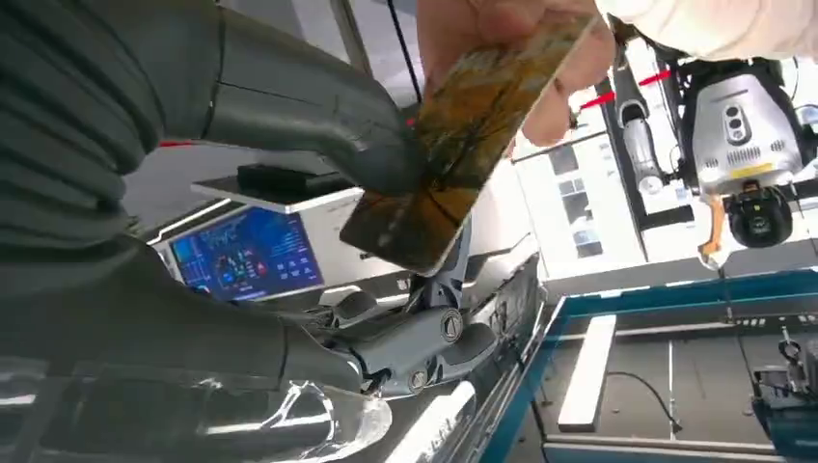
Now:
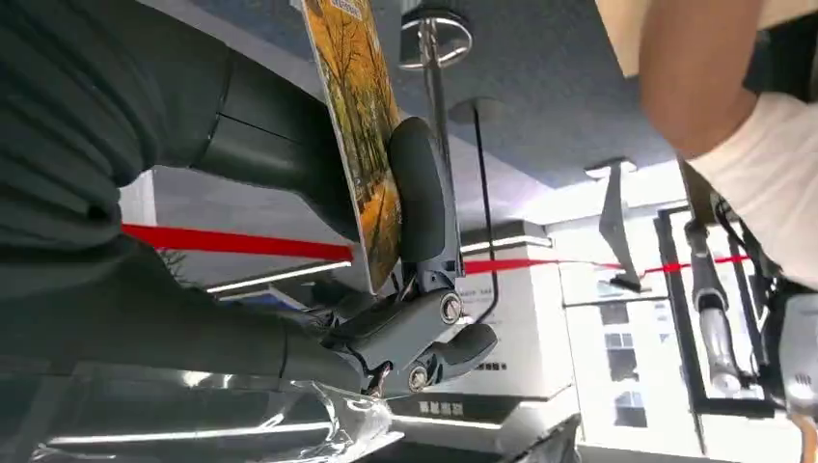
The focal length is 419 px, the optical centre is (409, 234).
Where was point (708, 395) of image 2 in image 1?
[647, 212]
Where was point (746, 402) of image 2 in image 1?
[679, 210]
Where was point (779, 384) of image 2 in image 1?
[694, 174]
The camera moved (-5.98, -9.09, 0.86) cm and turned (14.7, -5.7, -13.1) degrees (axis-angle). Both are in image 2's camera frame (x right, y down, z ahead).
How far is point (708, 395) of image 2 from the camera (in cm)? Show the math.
Match in image 1: (647, 212)
Lens distortion: small
With the camera's turn undone = (647, 212) rotated by (-14.7, 5.7, 13.1) degrees = (702, 388)
Disparity in y = 388 − 395 = -7 px, too small to triangulate
Estimated depth ≈ 502.9 cm
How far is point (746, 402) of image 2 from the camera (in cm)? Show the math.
Match in image 1: (679, 210)
Lens distortion: small
With the camera's turn undone = (679, 210) rotated by (-14.7, 5.7, 13.1) degrees = (740, 395)
Disparity in y = 395 − 402 = -7 px, too small to triangulate
Estimated depth ≈ 482.6 cm
